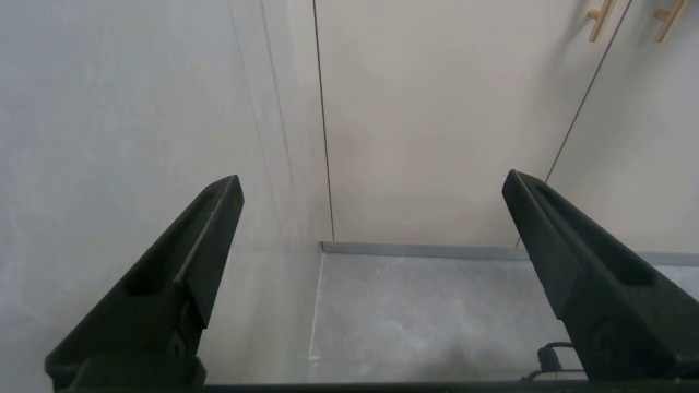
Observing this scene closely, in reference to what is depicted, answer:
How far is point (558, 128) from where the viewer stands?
568 mm

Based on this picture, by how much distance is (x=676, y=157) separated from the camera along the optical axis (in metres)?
0.60

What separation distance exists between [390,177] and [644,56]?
406mm

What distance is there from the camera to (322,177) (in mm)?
652

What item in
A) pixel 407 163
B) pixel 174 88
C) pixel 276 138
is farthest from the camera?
pixel 407 163

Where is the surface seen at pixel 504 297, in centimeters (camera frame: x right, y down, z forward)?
(35.7, 22.4, 81.0)

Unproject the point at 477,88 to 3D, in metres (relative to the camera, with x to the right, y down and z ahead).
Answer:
(0.194, -0.166, 0.529)

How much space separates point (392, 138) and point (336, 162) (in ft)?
0.35

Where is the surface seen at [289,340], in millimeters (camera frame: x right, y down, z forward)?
(-87, 211, 533)

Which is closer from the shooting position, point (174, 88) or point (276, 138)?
point (174, 88)

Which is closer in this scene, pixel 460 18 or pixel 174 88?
pixel 174 88

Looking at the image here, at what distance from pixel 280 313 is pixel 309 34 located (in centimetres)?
37.4

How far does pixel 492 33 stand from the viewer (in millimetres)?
472

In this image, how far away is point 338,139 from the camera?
1.945ft

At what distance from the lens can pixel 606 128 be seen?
0.57 meters

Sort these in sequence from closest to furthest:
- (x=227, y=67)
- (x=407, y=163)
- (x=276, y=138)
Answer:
(x=227, y=67), (x=276, y=138), (x=407, y=163)

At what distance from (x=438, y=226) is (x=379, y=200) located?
14.7cm

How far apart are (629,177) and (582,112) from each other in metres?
0.19

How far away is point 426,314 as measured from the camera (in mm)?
782

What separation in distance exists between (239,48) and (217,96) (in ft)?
0.20

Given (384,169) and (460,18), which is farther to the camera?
(384,169)

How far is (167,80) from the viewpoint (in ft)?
0.63

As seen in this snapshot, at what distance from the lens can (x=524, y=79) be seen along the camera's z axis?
51.6cm
